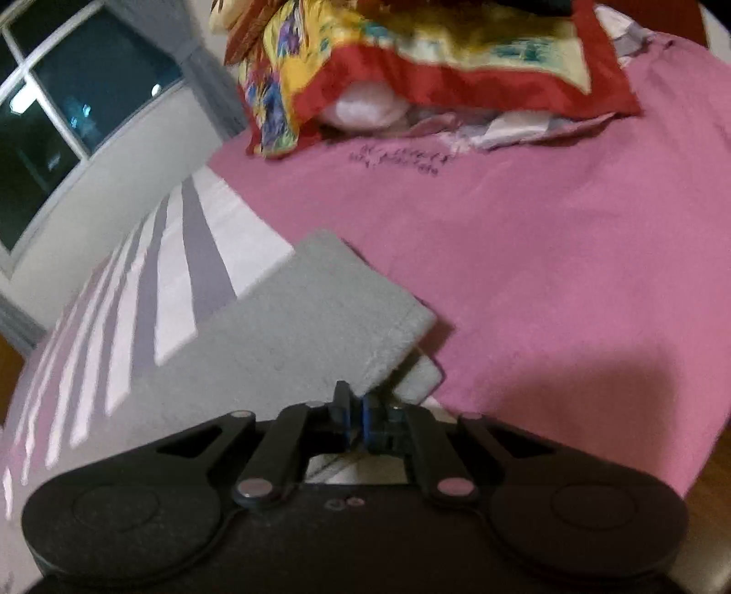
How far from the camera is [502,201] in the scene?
19.7cm

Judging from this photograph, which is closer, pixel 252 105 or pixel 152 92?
pixel 252 105

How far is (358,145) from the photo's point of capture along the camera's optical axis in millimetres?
385

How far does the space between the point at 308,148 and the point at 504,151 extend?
32.2 cm

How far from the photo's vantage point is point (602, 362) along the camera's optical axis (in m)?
0.107

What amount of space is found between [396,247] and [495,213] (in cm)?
6.7

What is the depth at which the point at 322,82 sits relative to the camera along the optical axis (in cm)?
32.7

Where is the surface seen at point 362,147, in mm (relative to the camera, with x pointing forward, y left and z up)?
(374, -3, 192)

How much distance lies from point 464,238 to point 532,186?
6.6 centimetres

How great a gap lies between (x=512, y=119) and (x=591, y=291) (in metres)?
0.206

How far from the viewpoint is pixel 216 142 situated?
1.633 m

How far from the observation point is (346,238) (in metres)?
0.247

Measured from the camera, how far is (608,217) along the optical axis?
0.147 m

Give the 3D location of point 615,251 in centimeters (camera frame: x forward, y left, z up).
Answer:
(13.2, -12.7, 2.8)

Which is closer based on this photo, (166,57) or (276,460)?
(276,460)

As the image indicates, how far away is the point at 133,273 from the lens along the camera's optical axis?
1.759ft

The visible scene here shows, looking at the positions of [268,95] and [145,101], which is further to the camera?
[145,101]

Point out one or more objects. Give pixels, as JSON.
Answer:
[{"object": "soft grey knitted pants", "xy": [256, 337]}]
